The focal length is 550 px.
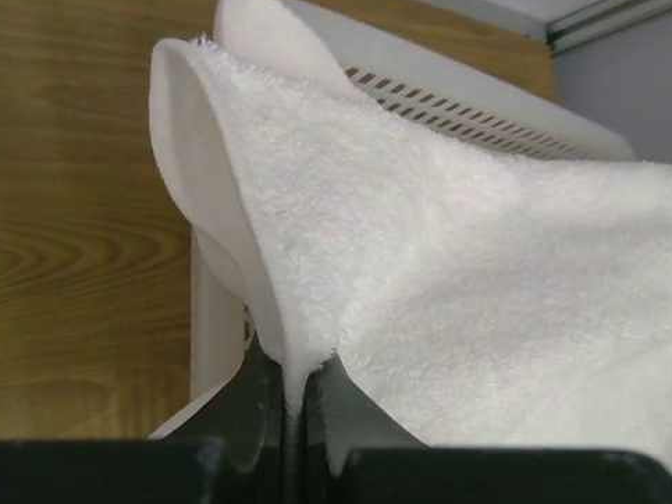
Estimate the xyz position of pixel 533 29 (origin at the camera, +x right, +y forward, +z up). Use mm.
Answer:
(197, 565, 222)

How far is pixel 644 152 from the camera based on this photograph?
55.3 cm

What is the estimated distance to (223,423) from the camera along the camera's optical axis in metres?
0.082

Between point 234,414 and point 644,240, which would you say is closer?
point 234,414

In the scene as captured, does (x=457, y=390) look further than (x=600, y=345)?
No

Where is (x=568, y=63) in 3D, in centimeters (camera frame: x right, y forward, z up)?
(24.6, 60.1, 20.1)

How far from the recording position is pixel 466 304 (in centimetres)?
20.4

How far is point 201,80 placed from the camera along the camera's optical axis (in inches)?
5.56

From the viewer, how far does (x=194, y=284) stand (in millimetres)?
283

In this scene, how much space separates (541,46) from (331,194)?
1.547ft

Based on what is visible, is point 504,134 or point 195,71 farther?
point 504,134

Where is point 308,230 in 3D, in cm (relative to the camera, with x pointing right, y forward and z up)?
(-0.8, 14.4, 0.6)

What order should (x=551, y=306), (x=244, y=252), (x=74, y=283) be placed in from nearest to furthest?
(x=244, y=252)
(x=551, y=306)
(x=74, y=283)

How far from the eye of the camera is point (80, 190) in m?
0.252

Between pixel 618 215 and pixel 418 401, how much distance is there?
14.5 centimetres

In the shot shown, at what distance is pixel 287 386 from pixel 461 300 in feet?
0.382

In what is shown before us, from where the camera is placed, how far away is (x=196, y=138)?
14.4 centimetres

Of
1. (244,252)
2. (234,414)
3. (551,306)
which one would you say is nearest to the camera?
(234,414)

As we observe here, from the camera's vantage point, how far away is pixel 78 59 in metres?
0.258

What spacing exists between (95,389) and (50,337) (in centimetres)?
3.2

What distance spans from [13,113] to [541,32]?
1.699 feet

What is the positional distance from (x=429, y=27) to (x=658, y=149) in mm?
271

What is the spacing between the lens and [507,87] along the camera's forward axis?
0.303m
